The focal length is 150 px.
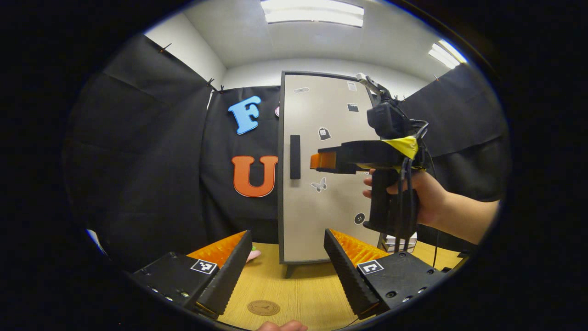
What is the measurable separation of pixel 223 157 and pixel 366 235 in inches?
36.34

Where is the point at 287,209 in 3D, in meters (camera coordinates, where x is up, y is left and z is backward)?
(-0.145, 0.014, -0.419)

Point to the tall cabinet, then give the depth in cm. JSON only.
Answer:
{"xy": [330, 207], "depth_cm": 42.8}

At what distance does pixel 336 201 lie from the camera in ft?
1.413

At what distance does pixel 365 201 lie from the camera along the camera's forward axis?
433 millimetres

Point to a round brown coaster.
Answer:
(263, 307)

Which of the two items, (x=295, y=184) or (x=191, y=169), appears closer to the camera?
(x=295, y=184)

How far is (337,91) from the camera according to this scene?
487 mm

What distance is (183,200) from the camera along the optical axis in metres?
0.675

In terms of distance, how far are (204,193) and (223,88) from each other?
99.5 centimetres

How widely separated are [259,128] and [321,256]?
2.976ft

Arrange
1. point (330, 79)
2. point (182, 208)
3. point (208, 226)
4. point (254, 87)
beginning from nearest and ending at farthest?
point (330, 79)
point (182, 208)
point (208, 226)
point (254, 87)

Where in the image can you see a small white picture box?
(391,240)

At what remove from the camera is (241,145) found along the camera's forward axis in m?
0.927

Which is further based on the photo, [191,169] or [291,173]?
[191,169]

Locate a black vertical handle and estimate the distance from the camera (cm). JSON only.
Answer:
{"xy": [294, 156], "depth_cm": 43.5}

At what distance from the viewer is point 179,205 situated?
644 mm

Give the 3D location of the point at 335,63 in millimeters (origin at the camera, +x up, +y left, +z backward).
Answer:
(1540, -569, -1413)

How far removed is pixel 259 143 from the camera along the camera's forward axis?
93.3cm

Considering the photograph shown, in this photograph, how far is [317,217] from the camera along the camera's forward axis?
1.384 ft

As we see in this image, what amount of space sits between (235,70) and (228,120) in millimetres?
1298
